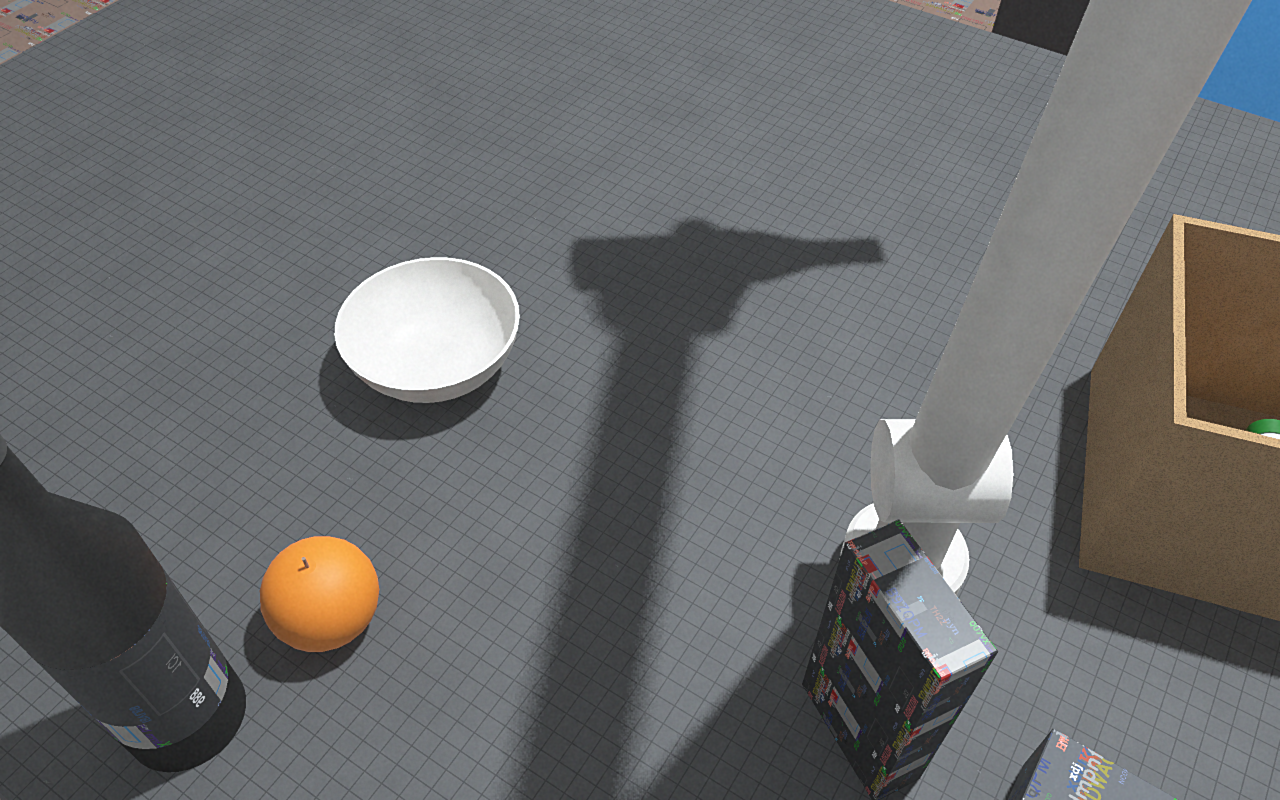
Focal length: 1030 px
I'd like to know which is nearer the camera: the bowl at x=428, y=328 or the box at x=893, y=659.
1) the box
2) the bowl
Answer: 1) the box
what is distance of the spot at x=1116, y=329 to the camera
1) 1235 mm
2) 816 mm
3) 2826 mm
4) 1868 mm
Answer: 2) 816 mm
What depth would a depth sensor at the camera report for the spot at x=509, y=295?
1) 848 mm
2) 1340 mm
3) 2118 mm
4) 536 mm
Answer: 1) 848 mm
How far away from the viewer does the spot at x=956, y=349 sit?
1) 2153 mm
2) 1069 mm
3) 4335 mm
4) 531 mm
Answer: 4) 531 mm
I want to know how far the spot at x=1224, y=115 is from the camera.
1) 1097 mm
2) 2157 mm
Answer: 1) 1097 mm
From this vantage point, how far off is the spot at x=176, y=658?
1) 578 mm
2) 277 mm
3) 2527 mm
4) 1209 mm
Answer: 1) 578 mm
